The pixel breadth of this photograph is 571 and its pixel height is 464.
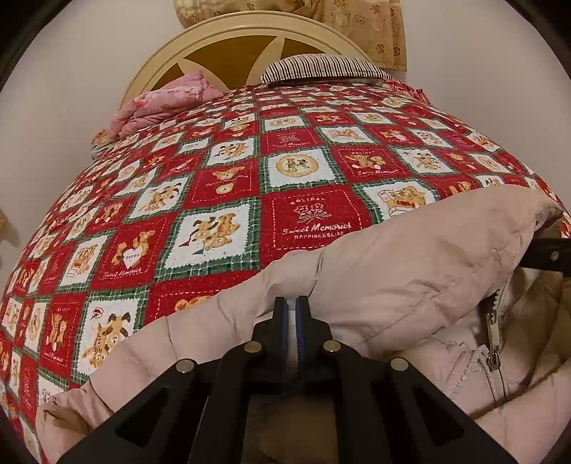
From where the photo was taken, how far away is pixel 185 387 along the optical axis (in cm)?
5.1

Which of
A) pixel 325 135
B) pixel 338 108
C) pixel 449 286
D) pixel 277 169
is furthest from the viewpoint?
pixel 338 108

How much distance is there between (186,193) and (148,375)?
21.0 centimetres

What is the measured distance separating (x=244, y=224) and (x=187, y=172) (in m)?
0.168

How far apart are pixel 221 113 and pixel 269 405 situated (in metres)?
0.690

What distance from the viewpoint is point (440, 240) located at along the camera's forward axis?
8.5cm

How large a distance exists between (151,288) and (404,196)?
24.3 centimetres

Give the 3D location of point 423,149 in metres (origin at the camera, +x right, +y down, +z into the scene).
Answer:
(0.218, -0.154, 0.280)

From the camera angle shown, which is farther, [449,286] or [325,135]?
[325,135]

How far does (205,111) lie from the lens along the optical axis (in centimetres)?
62.4

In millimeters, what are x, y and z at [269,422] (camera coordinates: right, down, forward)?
(-8, 76, 72)

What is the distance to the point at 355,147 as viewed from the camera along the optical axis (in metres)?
0.280

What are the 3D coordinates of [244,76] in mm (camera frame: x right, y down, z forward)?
(-261, -1008, 1012)

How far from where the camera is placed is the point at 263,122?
400 mm

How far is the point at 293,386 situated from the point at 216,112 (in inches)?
28.68

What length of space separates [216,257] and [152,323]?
7.3cm

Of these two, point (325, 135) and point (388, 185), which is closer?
point (388, 185)

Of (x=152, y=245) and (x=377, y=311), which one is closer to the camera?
(x=377, y=311)

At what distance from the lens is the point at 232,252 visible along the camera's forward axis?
16.7 cm

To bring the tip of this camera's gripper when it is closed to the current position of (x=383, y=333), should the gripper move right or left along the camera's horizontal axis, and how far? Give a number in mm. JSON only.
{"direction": "right", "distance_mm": 42}

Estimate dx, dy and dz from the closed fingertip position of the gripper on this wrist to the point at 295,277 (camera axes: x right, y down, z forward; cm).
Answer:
(0.4, -1.8, -1.8)

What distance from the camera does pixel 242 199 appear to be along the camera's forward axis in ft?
0.715

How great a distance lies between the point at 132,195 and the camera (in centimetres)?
27.0

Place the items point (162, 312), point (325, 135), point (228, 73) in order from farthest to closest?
1. point (228, 73)
2. point (325, 135)
3. point (162, 312)

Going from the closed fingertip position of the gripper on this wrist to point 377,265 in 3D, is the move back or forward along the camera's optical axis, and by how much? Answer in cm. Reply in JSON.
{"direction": "back", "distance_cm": 3.7}

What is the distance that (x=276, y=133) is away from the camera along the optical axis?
0.342 metres

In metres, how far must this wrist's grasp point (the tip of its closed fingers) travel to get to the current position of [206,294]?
0.058
